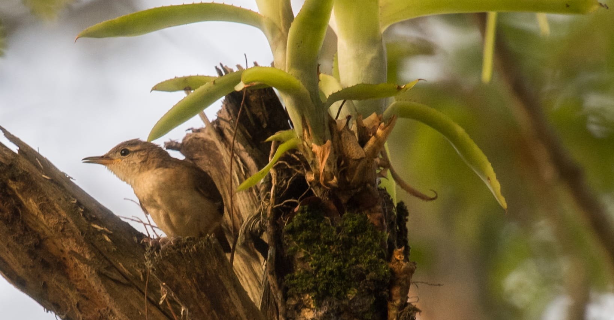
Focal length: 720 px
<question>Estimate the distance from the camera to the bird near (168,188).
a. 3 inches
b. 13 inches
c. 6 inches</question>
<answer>b</answer>
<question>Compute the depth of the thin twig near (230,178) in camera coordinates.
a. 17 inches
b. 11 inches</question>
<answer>b</answer>
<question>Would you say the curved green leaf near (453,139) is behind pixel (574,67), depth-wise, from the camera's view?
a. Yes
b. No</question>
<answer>b</answer>
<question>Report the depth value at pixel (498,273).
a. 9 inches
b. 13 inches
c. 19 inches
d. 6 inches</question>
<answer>c</answer>
